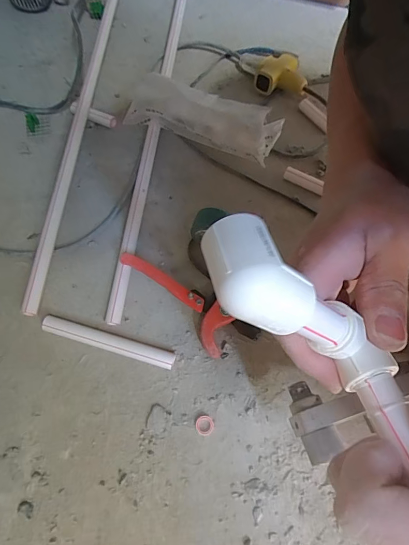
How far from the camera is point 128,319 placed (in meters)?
0.474

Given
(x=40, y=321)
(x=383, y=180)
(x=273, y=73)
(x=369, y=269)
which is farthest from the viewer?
(x=273, y=73)

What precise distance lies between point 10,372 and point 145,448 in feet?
0.627

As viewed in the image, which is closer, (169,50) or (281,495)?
(281,495)

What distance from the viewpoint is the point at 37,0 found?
0.756 meters

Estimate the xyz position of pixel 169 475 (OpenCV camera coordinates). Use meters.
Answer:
(-0.039, 0.225, 0.396)

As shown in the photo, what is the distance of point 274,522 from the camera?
382 millimetres

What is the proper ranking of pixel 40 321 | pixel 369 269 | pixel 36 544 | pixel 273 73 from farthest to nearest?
pixel 273 73, pixel 40 321, pixel 36 544, pixel 369 269

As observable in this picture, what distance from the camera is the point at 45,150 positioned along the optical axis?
0.610 meters

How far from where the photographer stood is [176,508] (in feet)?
1.252

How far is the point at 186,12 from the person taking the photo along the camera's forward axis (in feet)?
2.441

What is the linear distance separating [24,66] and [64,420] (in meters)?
0.692

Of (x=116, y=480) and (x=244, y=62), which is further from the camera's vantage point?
(x=244, y=62)

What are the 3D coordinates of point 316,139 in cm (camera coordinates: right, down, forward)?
(18.9, -22.6, 60.8)

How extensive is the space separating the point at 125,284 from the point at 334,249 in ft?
1.127

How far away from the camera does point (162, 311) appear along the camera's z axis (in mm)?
482

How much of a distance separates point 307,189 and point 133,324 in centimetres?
33.8

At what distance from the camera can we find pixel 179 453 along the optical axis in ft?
1.332

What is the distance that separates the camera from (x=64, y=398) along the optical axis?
0.429 metres

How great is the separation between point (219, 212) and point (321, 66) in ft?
1.459

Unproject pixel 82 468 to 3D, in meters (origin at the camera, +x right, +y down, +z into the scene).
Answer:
(-0.135, 0.218, 0.397)

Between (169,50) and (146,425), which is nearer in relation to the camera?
(146,425)

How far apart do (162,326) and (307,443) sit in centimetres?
22.8
